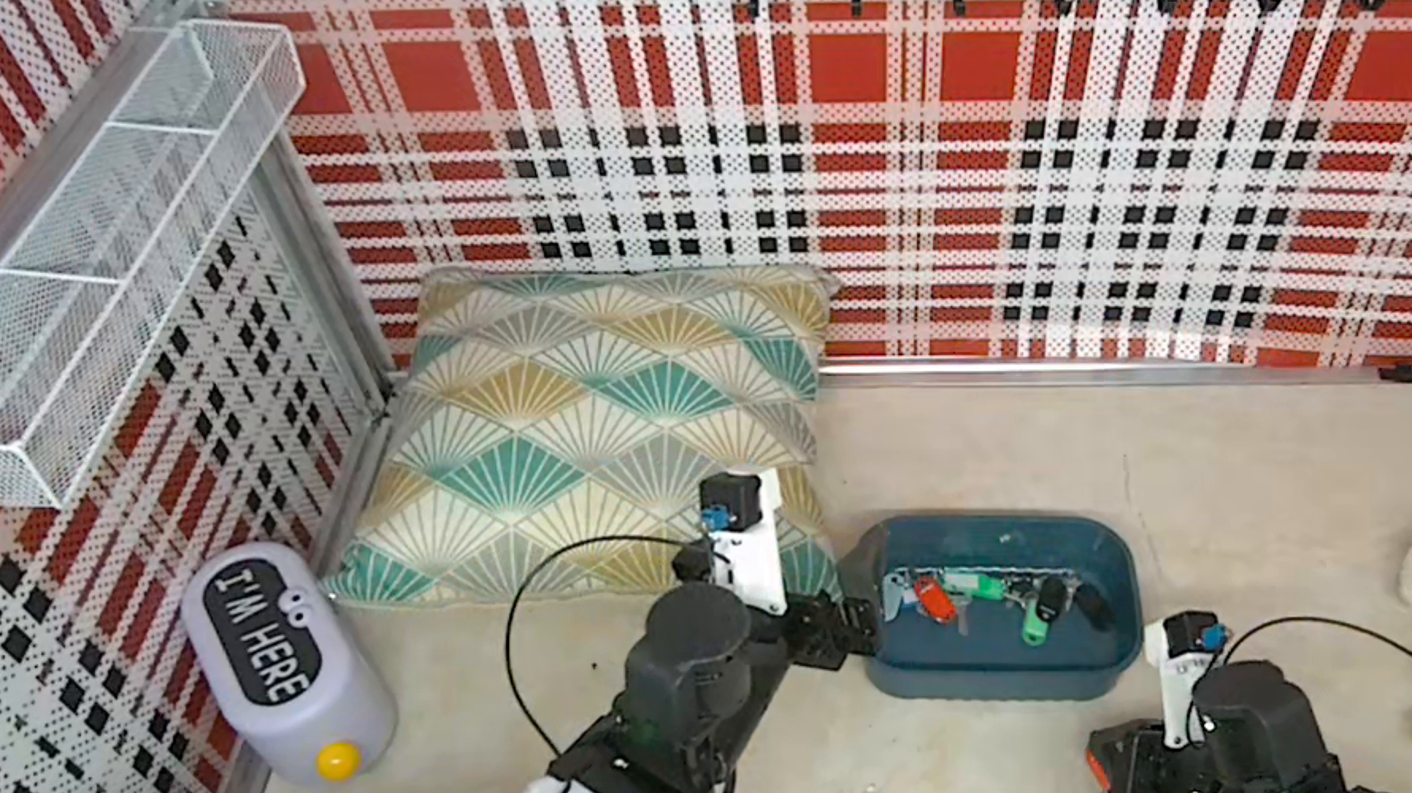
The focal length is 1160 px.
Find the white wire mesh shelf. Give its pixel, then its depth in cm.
(13, 392), 70.3 cm
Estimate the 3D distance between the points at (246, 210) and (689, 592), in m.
0.688
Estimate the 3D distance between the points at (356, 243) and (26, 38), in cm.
38.9
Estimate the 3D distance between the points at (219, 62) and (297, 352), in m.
0.305
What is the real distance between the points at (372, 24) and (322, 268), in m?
0.262
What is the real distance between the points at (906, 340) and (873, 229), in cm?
16.0
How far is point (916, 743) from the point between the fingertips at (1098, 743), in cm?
15.9
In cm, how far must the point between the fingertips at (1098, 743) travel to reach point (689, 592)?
39.1
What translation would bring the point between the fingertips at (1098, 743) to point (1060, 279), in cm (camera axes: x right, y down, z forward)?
2.1, -41.4, 32.7
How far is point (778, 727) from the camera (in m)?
0.974
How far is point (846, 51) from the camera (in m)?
1.005
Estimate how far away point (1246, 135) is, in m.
1.070
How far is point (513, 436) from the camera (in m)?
0.970
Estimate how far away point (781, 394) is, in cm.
107.6
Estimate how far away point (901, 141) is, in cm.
108.1
